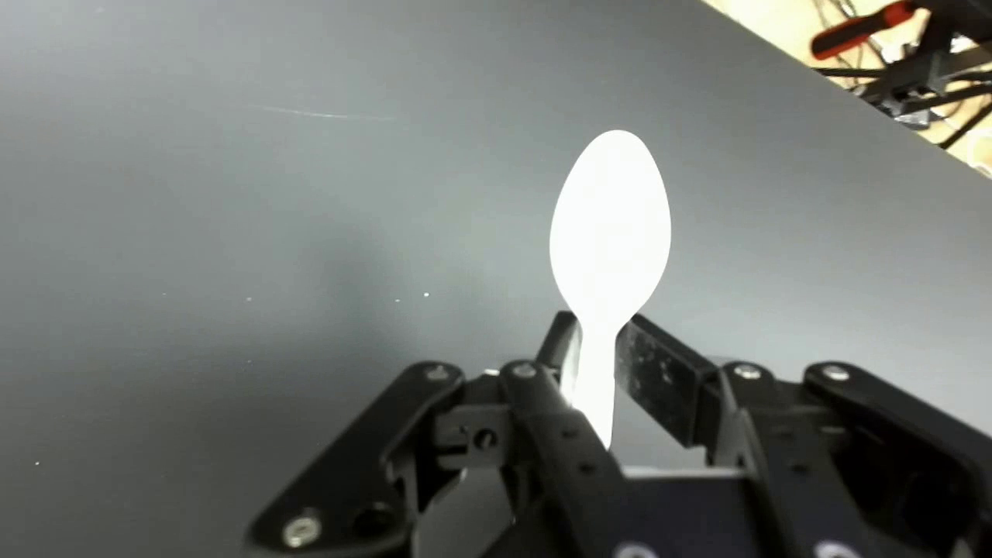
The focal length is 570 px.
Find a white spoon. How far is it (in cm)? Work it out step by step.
Pixel: (611, 222)
Edge pixels: (552, 271), (648, 298)
Apparent size = √((648 - 552)² + (298 - 271)²) = 100 px
Physical size ≈ 2.9 cm
Depth = focal length × physical size / apparent size = 570 × 2.9 / 100 = 16.5 cm
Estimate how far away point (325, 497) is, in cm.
8.8
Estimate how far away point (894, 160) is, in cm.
39.2
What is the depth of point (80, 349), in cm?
25.3
